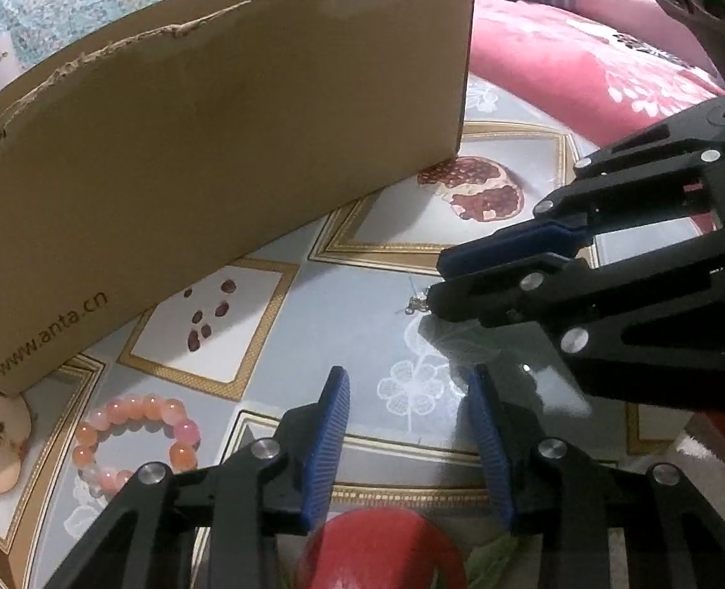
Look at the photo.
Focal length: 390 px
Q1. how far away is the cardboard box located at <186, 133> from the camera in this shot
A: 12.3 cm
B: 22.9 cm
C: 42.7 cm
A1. A

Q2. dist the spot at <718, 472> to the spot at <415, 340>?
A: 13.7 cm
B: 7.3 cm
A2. A

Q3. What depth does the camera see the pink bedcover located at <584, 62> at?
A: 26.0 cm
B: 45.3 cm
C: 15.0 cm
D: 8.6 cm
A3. A

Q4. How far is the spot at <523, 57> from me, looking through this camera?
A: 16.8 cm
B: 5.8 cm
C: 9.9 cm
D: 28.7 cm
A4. D

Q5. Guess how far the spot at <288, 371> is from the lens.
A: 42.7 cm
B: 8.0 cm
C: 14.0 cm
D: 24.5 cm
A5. C

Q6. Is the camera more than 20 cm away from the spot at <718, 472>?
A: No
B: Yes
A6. A

